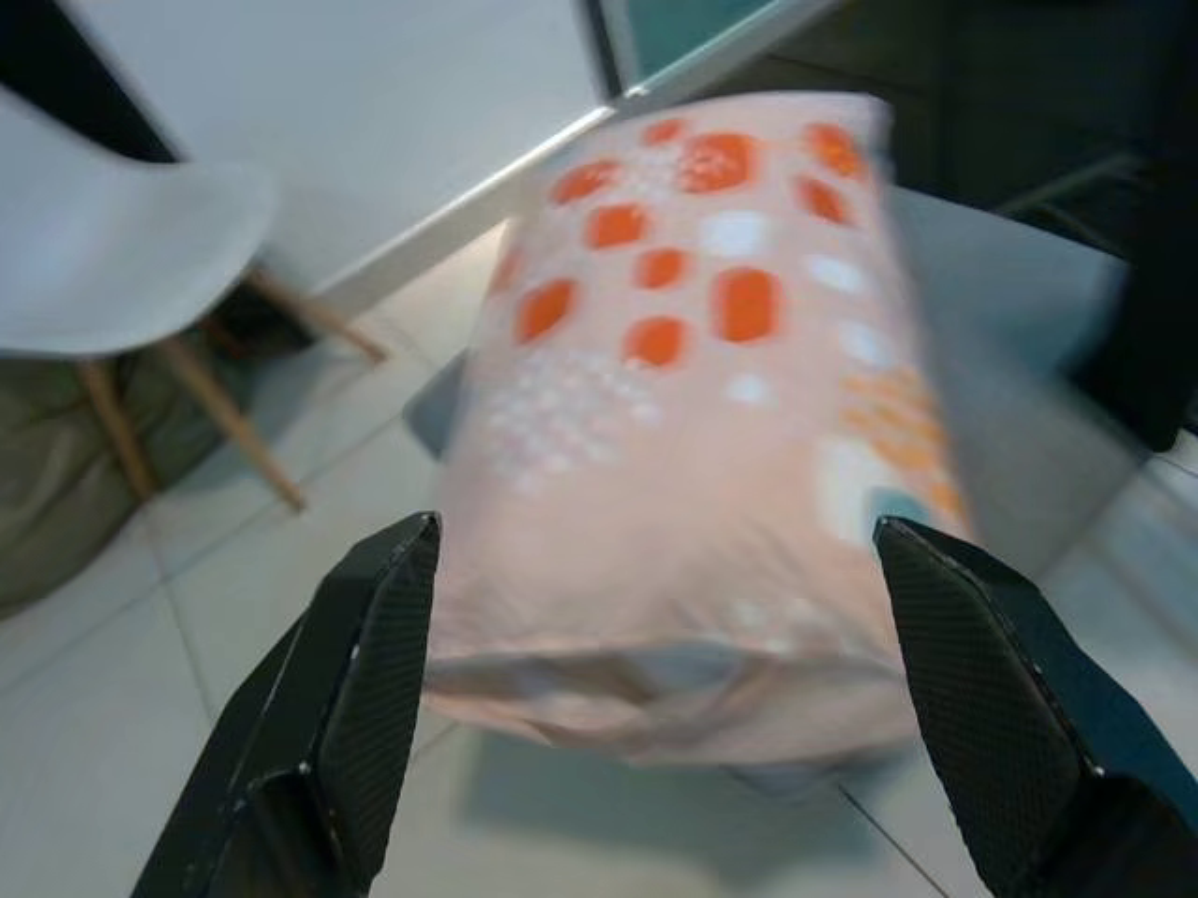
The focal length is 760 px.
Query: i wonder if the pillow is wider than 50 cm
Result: no
